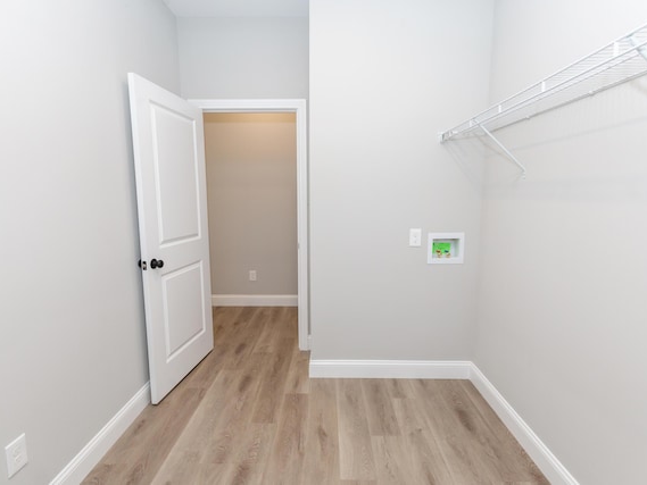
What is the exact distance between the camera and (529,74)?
5.73ft

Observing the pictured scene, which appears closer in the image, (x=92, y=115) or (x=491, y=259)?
(x=92, y=115)

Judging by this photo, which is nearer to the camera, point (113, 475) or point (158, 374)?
point (113, 475)

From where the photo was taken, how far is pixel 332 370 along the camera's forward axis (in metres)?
2.46

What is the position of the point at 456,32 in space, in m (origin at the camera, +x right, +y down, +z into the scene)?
(0.85, -1.34, 2.15)

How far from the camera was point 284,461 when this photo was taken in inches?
66.2

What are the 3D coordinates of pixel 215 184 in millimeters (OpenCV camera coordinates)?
(-1269, -679, 3878)

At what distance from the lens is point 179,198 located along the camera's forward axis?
7.53ft

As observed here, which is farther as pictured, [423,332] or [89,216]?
[423,332]

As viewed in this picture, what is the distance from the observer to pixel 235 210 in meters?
3.91

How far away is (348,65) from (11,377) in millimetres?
2324

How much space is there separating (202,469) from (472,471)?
4.31ft

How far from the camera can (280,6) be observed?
2.48m

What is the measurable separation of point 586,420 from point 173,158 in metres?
2.60

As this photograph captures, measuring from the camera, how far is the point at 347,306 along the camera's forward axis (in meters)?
2.40

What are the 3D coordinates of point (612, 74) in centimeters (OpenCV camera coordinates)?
(106, -62, 126)

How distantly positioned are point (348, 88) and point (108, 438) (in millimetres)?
2479

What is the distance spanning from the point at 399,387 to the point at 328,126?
1858 mm

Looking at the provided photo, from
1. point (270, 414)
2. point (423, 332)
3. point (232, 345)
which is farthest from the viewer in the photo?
point (232, 345)

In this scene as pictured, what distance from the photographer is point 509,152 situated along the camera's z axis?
73.5 inches

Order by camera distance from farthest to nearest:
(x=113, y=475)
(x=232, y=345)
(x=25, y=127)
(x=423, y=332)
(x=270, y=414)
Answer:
(x=232, y=345) > (x=423, y=332) > (x=270, y=414) > (x=113, y=475) > (x=25, y=127)

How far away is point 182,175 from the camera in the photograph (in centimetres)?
233

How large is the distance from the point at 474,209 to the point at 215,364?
7.46 feet
